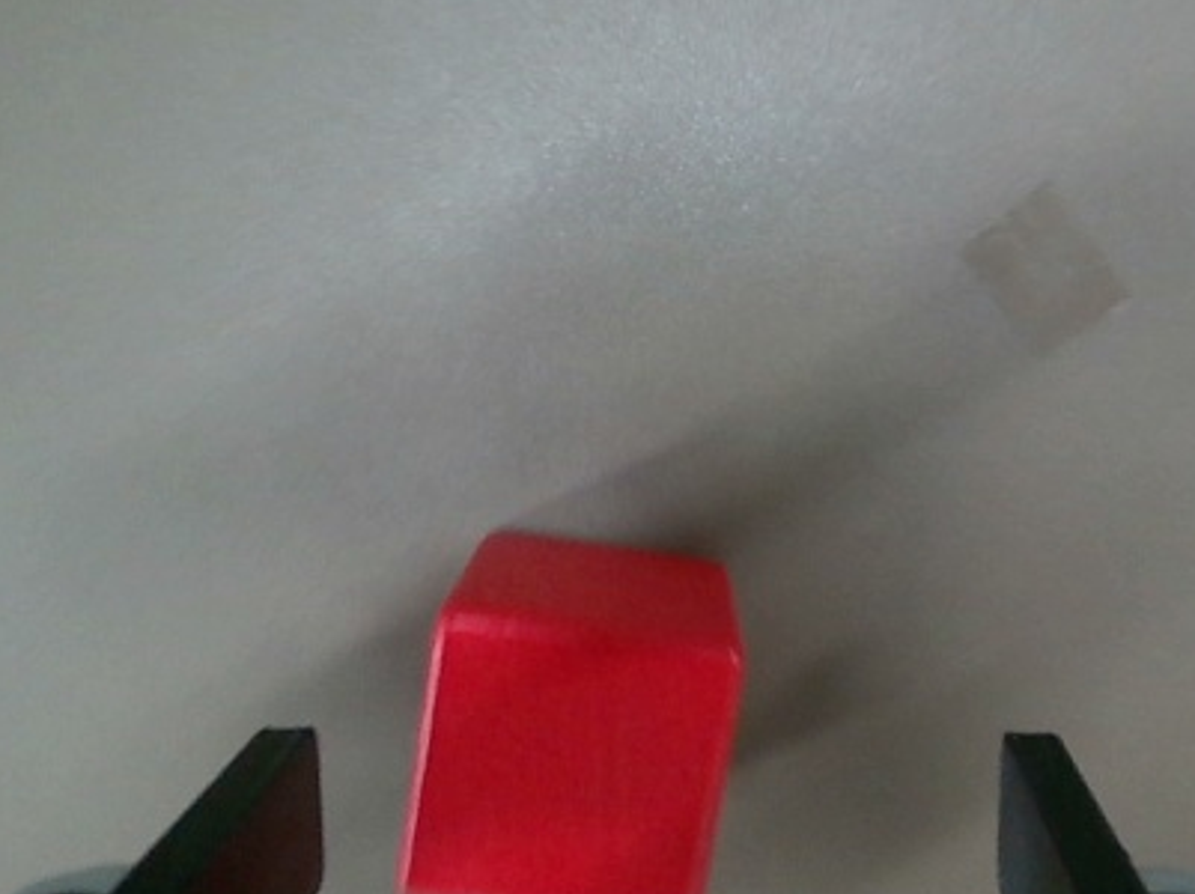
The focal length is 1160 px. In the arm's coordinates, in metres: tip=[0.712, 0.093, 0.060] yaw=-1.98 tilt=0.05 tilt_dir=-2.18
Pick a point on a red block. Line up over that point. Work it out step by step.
Red block: pixel (585, 669)
Spot straight below the gripper: (665, 698)
Offset right in the picture ≈ -0.012 m
Offset up in the picture ≈ 0.006 m
Picture right, in the arm's axes = (cos(yaw), sin(yaw)) = (cos(-1.98), sin(-1.98)) = (-0.398, -0.917)
Picture up, in the arm's axes = (-sin(yaw), cos(yaw)) = (0.917, -0.398)
Move = offset right × picture right + offset up × picture up = -0.012 × (-0.398, -0.917) + 0.006 × (0.917, -0.398) = (0.010, 0.009) m
New position = tip + move = (0.712, 0.093) + (0.010, 0.009) = (0.722, 0.102) m
Distance to move = √(0.010² + 0.009²) = 0.013 m
Lined up before the move (within 0.02 m)? 0.013 < 0.02, so yes
